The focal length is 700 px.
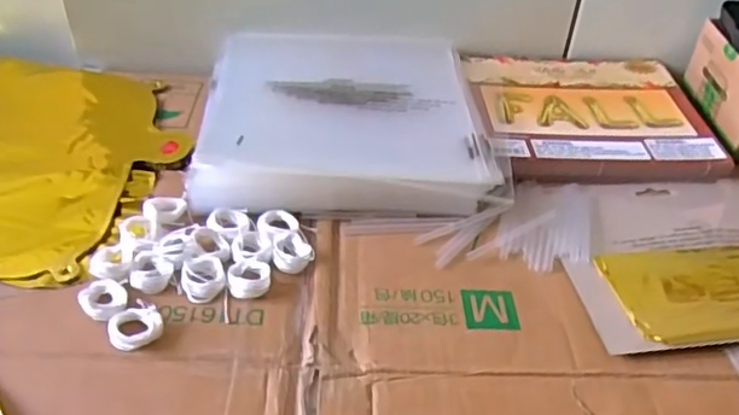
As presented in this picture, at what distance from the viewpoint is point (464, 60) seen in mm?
652

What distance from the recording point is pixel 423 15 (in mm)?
804

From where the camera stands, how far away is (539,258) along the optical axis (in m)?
0.475

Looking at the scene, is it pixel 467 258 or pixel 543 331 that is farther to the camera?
pixel 467 258

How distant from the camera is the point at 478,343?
0.416m

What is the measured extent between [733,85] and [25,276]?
0.553 metres

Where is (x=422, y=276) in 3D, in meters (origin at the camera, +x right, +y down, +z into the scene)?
(0.035, 0.046, 0.459)

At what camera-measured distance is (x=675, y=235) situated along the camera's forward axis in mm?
490

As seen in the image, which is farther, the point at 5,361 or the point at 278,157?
the point at 278,157

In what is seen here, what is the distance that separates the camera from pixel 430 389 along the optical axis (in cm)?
39.1

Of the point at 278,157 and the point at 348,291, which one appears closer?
the point at 348,291

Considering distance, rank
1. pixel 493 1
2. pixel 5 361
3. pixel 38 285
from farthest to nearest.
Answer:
pixel 493 1, pixel 38 285, pixel 5 361

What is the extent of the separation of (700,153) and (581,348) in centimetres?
23.0

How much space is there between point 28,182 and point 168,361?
8.02 inches

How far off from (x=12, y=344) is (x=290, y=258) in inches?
6.72

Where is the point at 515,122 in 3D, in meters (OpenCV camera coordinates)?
(0.120, -0.070, 0.575)

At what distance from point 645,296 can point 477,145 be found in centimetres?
16.6

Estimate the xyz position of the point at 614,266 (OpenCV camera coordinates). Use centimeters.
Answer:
(16.4, 3.9, 46.7)

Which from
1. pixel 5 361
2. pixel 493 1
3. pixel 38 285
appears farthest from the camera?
pixel 493 1

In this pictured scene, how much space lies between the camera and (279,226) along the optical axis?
48.5 cm

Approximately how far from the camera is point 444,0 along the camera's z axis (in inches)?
31.39

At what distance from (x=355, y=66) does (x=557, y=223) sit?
240mm

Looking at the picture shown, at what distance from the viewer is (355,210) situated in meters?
0.502
